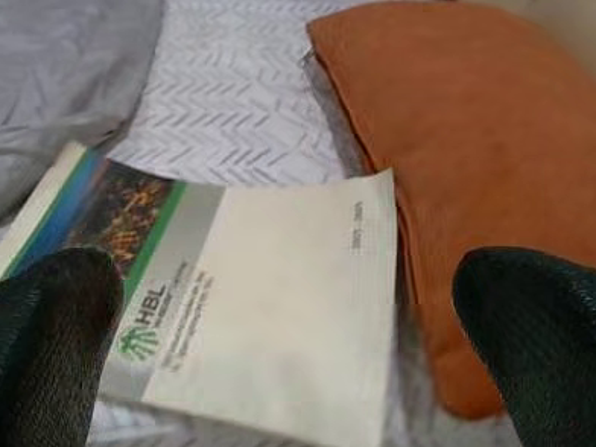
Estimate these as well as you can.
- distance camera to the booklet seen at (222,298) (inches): 16.7
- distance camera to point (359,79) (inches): 21.1
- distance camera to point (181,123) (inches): 23.5
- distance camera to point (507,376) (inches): 3.6
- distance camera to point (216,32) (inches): 30.2
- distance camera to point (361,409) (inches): 14.5
